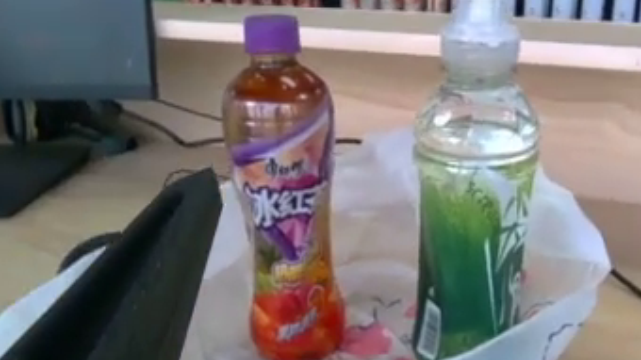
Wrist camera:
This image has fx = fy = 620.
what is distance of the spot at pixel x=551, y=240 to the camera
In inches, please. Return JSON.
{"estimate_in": 14.3}
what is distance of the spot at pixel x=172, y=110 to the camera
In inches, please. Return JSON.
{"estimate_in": 33.2}
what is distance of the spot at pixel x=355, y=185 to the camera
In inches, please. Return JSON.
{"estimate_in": 18.4}
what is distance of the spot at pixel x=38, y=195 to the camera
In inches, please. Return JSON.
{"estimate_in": 27.9}
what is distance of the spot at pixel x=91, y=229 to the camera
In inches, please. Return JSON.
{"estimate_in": 25.2}
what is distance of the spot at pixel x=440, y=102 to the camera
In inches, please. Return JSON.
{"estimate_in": 12.2}
